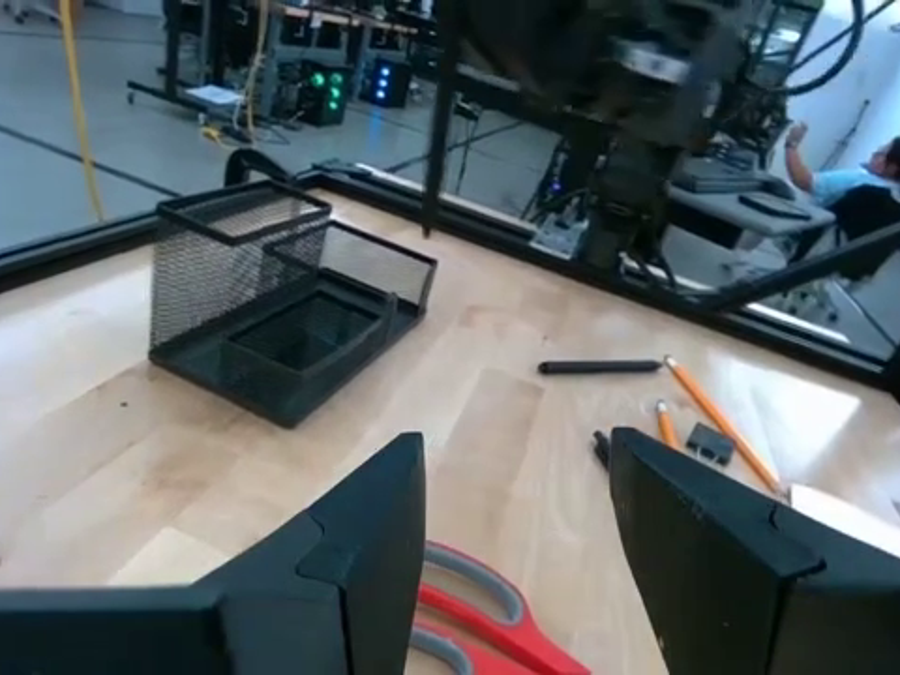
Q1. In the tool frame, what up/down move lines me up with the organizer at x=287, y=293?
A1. down: 1.9in

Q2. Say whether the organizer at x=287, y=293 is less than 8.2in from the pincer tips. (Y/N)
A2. N

